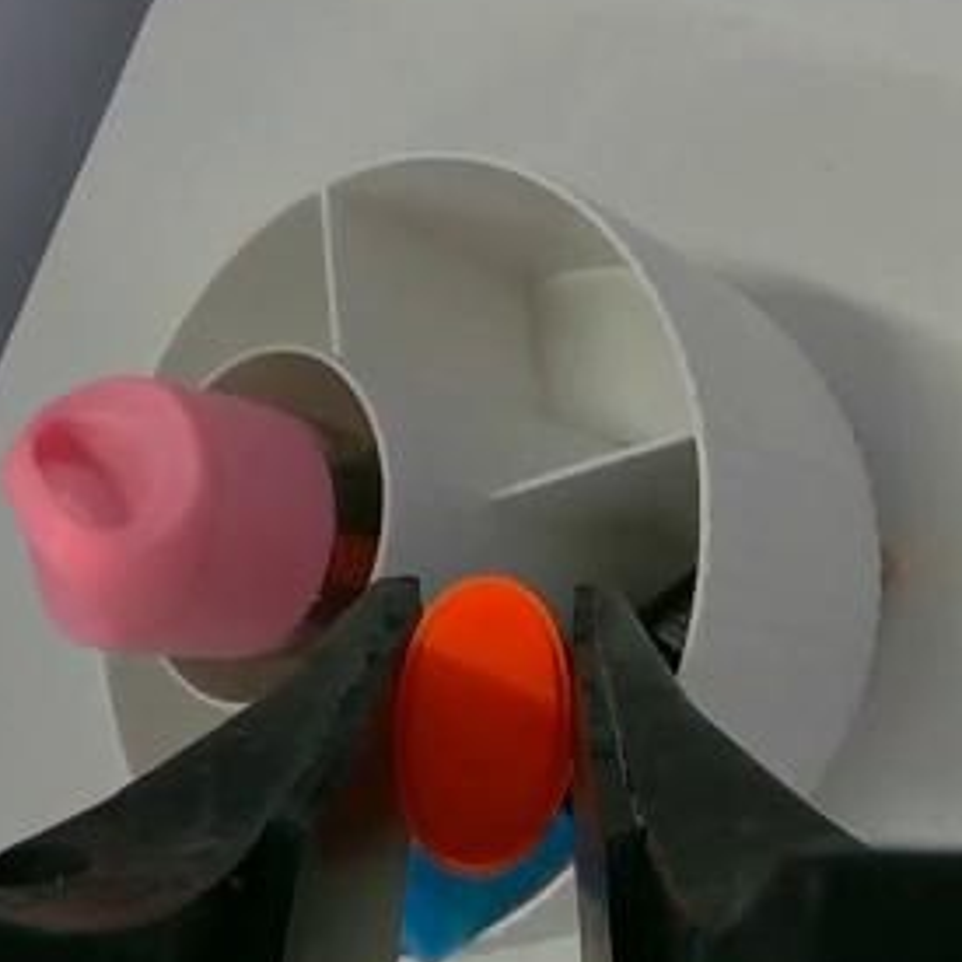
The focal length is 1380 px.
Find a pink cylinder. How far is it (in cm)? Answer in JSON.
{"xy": [162, 522], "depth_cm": 19.5}
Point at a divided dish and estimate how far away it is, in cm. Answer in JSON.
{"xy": [781, 435], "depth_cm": 23.4}
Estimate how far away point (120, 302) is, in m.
0.464
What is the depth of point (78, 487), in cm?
19.9
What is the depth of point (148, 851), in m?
0.078
